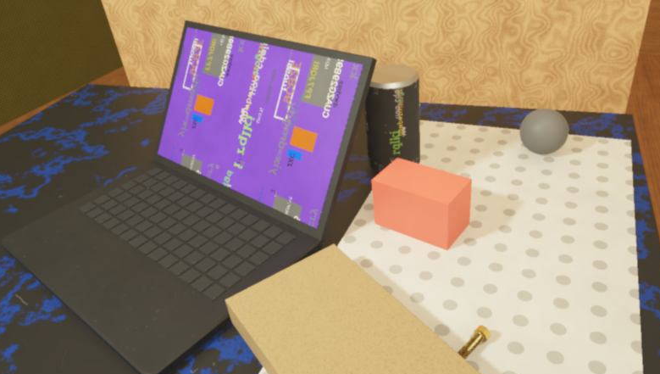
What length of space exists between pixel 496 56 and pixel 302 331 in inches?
24.44

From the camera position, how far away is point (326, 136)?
1.813ft

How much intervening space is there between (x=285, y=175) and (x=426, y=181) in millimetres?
155

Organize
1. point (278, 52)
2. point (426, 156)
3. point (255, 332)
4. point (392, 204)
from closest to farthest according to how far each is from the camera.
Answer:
point (255, 332)
point (392, 204)
point (278, 52)
point (426, 156)

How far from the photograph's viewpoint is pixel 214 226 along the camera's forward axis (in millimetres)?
588

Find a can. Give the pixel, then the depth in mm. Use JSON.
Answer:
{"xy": [392, 116], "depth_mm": 608}

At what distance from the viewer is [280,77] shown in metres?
0.598

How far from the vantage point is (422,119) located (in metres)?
0.777

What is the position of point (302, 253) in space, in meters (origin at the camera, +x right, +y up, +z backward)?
(-0.027, -0.067, -0.537)

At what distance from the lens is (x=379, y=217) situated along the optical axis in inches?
22.51

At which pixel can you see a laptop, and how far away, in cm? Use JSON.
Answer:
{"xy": [206, 196], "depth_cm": 64.2}

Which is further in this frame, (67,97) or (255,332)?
(67,97)

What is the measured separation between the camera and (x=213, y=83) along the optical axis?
667 millimetres

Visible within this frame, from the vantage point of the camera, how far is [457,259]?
521 mm

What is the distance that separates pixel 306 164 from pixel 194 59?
24.1cm

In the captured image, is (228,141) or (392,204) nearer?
(392,204)

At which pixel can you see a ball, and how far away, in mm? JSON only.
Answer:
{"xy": [544, 131], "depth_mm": 626}

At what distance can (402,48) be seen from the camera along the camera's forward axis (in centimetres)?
91.3

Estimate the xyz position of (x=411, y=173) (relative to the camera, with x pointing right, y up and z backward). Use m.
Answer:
(0.085, 0.014, -0.552)

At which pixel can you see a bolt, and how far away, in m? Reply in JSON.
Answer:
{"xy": [474, 341], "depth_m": 0.425}

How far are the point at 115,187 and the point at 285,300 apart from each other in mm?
339
